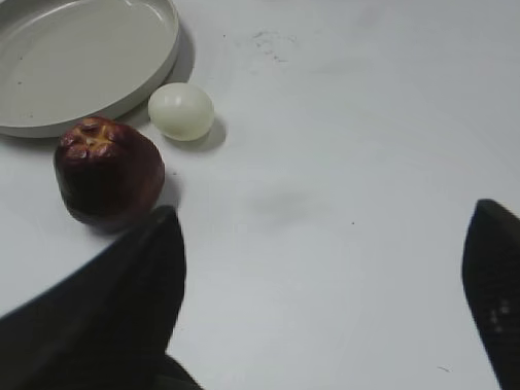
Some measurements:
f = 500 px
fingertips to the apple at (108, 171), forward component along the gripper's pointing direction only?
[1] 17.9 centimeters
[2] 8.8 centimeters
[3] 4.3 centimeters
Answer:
1
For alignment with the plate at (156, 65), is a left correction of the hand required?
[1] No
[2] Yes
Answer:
2
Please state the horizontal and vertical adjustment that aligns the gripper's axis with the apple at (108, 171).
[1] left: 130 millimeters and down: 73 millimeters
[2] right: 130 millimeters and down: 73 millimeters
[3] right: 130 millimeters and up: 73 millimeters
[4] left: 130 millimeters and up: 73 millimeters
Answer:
1
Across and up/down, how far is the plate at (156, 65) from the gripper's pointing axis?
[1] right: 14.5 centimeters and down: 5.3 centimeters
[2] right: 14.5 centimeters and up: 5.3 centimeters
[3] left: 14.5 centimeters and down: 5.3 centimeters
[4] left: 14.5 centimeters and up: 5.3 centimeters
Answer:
3
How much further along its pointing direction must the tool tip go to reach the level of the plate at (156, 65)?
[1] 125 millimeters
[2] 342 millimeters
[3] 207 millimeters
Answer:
2
